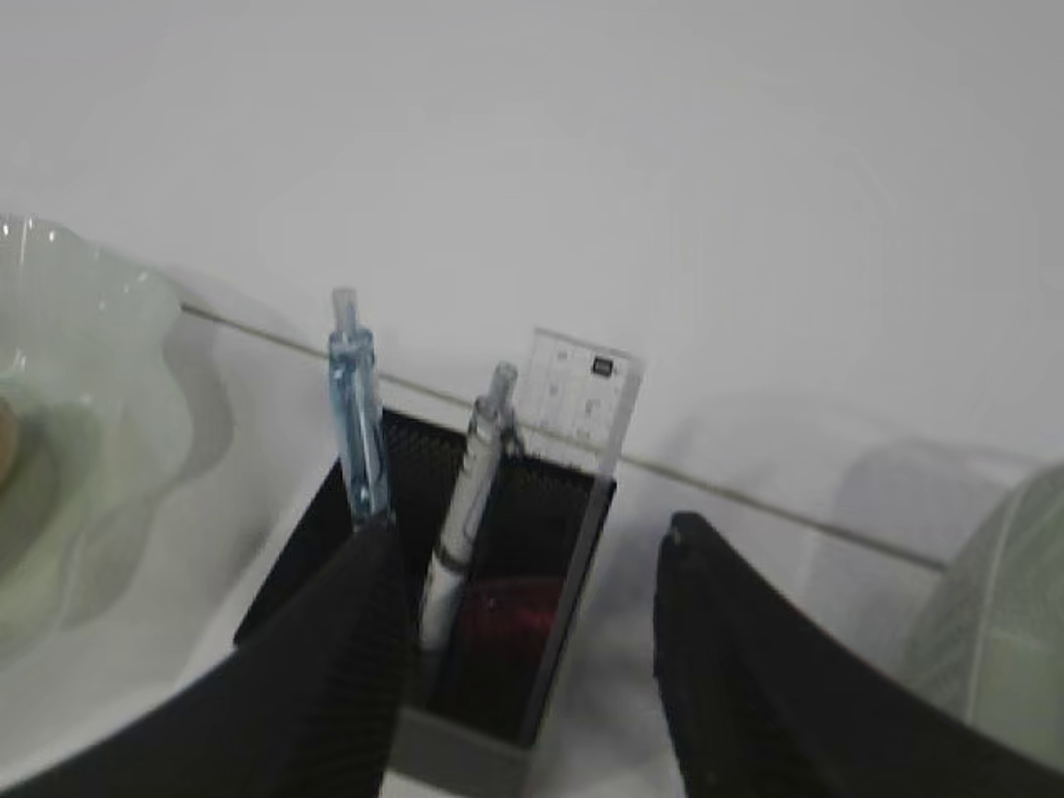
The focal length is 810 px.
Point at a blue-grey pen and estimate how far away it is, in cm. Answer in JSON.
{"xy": [353, 361], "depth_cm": 19.7}
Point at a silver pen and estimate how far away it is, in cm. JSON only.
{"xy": [492, 411], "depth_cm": 20.7}
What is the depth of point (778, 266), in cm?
41.1
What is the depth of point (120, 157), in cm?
44.1
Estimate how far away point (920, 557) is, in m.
0.32
